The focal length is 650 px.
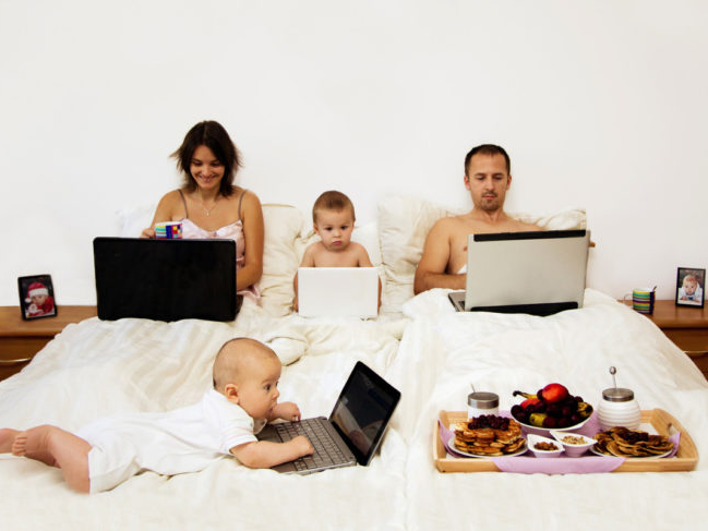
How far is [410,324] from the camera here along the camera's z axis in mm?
1827

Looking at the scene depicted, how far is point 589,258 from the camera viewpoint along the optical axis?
2.80 metres

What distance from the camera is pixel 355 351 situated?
1805mm

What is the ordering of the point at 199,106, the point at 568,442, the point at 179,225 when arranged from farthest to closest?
the point at 199,106
the point at 179,225
the point at 568,442

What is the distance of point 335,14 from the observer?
2.66m

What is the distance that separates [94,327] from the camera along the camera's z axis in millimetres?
2033

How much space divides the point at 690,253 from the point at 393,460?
7.13 ft

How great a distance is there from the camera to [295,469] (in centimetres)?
118

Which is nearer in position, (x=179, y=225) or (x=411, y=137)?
(x=179, y=225)

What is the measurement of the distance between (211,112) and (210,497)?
198 cm

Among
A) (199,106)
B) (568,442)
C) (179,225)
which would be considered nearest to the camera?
(568,442)

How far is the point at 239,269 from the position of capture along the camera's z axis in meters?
2.42

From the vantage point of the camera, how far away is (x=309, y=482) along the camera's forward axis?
108cm

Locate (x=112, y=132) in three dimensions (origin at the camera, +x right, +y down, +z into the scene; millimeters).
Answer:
(-1003, -554, 2708)

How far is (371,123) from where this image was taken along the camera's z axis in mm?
2724

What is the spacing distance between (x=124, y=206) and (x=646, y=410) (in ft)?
7.11

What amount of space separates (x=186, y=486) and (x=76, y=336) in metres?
1.07

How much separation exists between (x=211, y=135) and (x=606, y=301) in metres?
1.51

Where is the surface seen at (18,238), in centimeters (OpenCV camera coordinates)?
(-142, -12, 275)

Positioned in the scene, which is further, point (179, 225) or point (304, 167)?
point (304, 167)

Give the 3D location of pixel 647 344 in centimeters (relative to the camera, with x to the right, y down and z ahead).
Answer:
(77, 21, 170)

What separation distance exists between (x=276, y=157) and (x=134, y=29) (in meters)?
0.77

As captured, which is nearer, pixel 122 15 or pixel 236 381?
pixel 236 381
